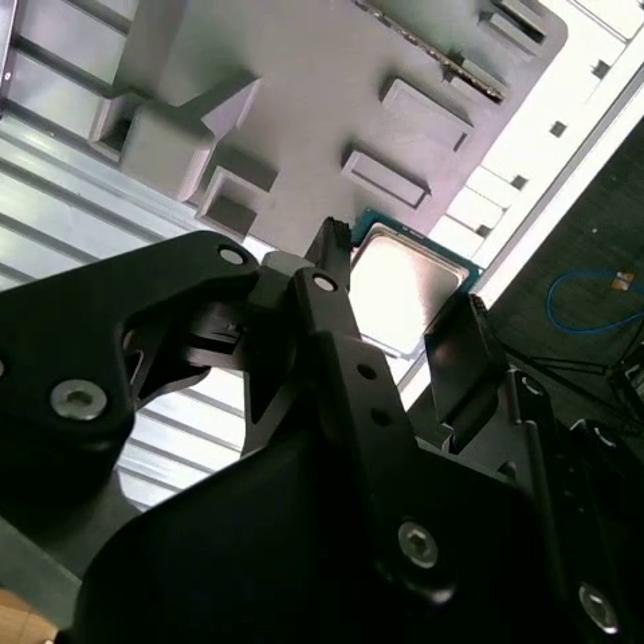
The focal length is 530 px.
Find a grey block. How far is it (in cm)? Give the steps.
Position in the image: (404, 101)
Edge pixels: (387, 89), (463, 141)
Size in the image = √((463 − 387)² + (141 − 89)²) = 92 px
Physical size ≈ 5.6 cm
Depth = focal length × physical size ÷ size in the image = 530 × 5.6 ÷ 92 = 32.3 cm
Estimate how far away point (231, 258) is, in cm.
10.8
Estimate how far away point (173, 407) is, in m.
0.453
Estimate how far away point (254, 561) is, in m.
0.061
